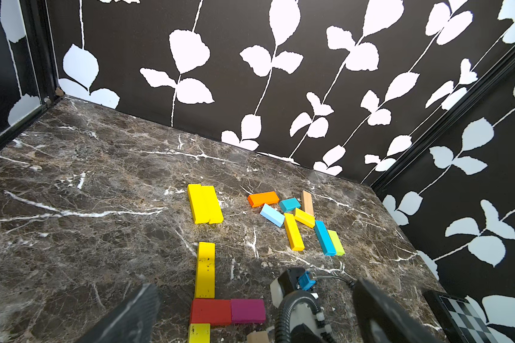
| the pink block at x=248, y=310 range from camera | 0.327m |
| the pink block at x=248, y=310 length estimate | 0.057m |
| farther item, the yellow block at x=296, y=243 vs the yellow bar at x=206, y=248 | the yellow block |
